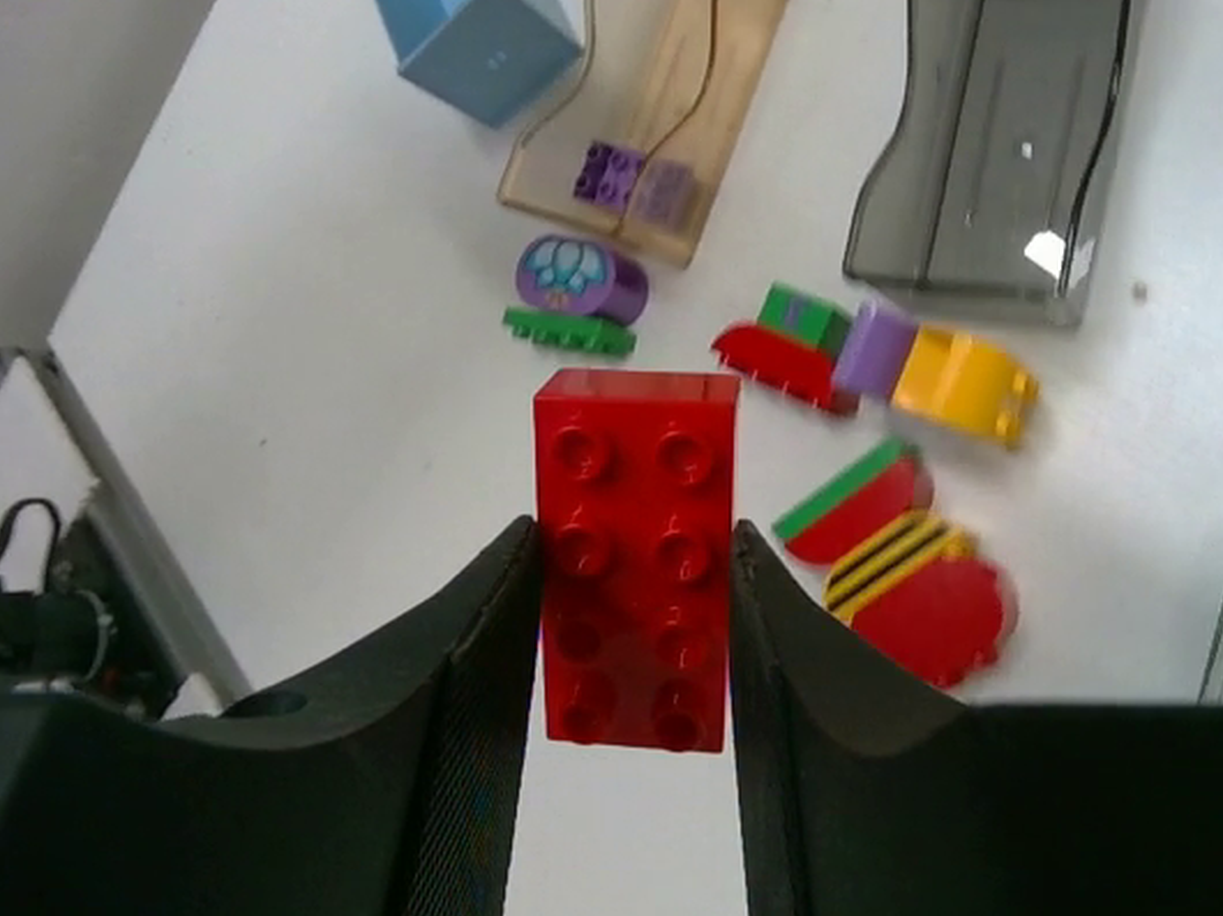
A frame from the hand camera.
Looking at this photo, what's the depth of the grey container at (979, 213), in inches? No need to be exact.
15
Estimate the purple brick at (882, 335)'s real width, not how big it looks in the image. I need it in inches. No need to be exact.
1
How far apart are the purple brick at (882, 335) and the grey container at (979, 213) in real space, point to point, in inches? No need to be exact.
4
